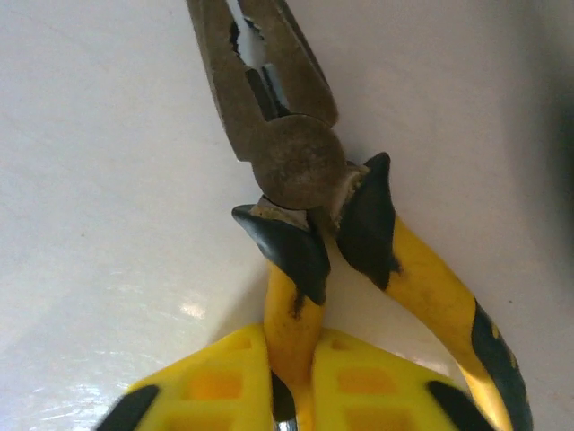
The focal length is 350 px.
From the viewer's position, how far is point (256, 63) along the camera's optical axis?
0.070 metres

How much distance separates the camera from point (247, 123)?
0.220 ft

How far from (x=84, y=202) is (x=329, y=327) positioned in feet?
0.221

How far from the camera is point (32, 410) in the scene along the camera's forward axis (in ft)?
0.333

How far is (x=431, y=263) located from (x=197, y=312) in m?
0.058

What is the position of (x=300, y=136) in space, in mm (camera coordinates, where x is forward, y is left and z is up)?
(67, -3, 15)

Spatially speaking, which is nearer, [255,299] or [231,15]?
[231,15]

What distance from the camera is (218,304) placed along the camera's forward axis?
3.54 inches

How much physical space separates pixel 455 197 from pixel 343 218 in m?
0.030

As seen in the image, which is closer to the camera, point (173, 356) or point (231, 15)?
point (231, 15)

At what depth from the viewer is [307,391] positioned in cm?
8.1

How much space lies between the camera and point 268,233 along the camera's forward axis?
0.072 m

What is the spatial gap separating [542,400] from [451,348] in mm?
43

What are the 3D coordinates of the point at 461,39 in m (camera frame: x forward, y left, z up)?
(0.071, -0.035, 0.036)

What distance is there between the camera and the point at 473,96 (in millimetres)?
74

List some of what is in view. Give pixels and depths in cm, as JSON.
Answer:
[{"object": "pliers", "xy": [295, 162], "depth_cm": 6.8}]

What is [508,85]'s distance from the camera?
7.3 centimetres
